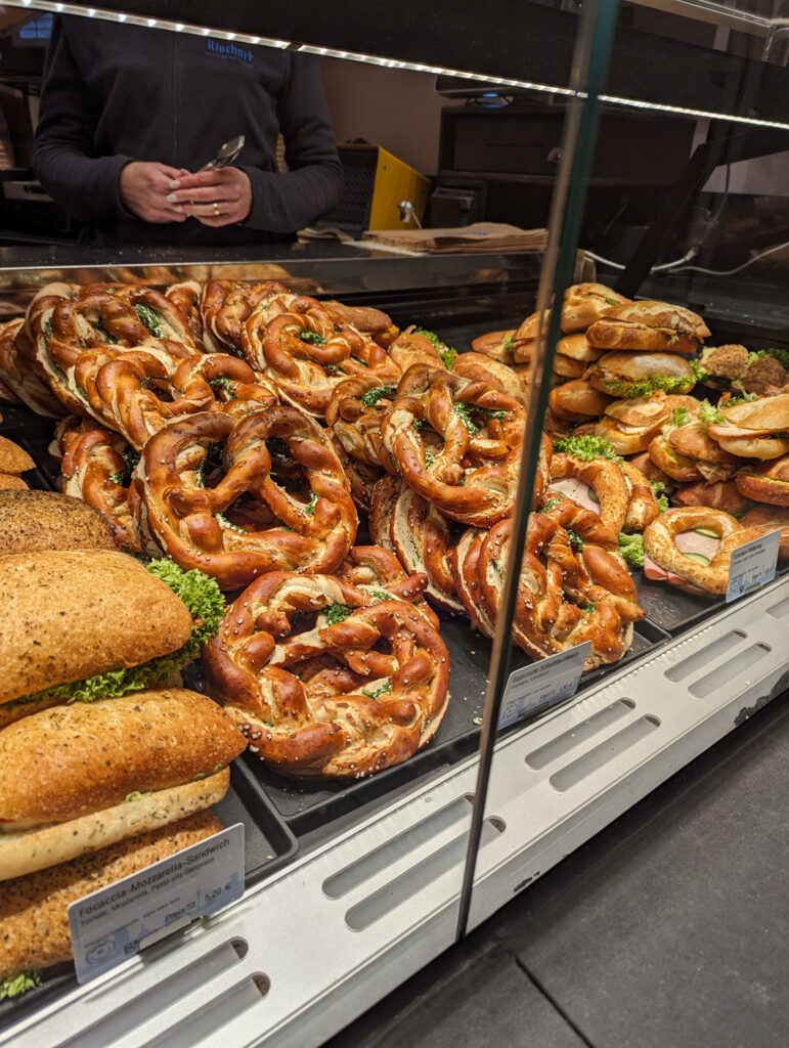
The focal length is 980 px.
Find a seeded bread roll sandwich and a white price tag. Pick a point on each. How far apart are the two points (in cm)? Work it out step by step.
Seeded bread roll sandwich: pixel (649, 329), depth: about 109.4 cm
White price tag: pixel (157, 903), depth: about 56.1 cm
Offset in the image plane: about 60.5 cm
Depth offset = 109.4 - 56.1 = 53.3 cm
Straight-line distance = sqrt(offset in the image plane^2 + depth offset^2) = sqrt(60.5^2 + 53.3^2) = 80.6 cm
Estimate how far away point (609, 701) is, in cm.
76.6
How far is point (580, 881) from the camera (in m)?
0.71
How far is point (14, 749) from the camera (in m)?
0.57
